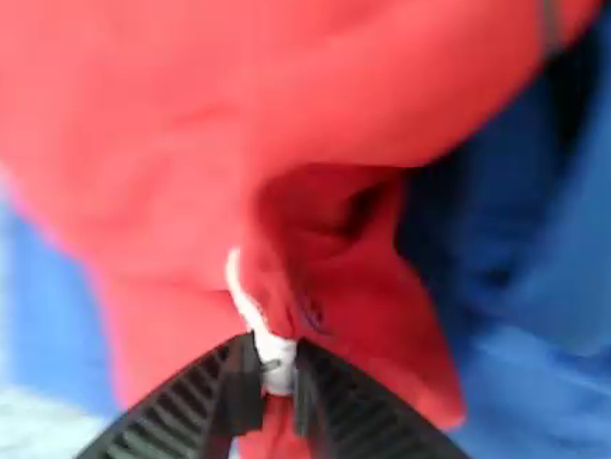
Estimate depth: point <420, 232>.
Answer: Roughly 17.8 cm from the viewpoint.
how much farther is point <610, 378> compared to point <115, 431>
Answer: Roughly 6.3 cm farther from the camera.
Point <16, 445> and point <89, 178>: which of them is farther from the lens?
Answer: Point <16, 445>, by depth.
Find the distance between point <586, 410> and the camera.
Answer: Roughly 17.1 cm from the viewpoint.
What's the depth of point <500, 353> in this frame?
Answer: Somewhere near 17.5 cm.
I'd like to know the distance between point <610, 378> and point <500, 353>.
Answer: ~2.7 cm
